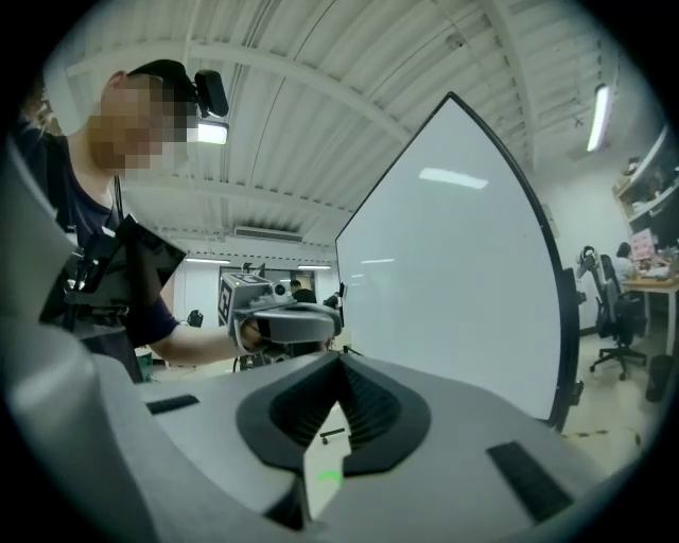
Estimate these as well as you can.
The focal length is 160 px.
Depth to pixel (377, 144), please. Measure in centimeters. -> About 162.3 cm.
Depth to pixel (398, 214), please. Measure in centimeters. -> About 60.5 cm.
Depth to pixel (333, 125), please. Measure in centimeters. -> About 135.8 cm.
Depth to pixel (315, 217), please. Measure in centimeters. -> About 323.4 cm.
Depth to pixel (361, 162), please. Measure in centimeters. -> About 190.4 cm.
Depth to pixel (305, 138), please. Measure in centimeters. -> About 147.4 cm.
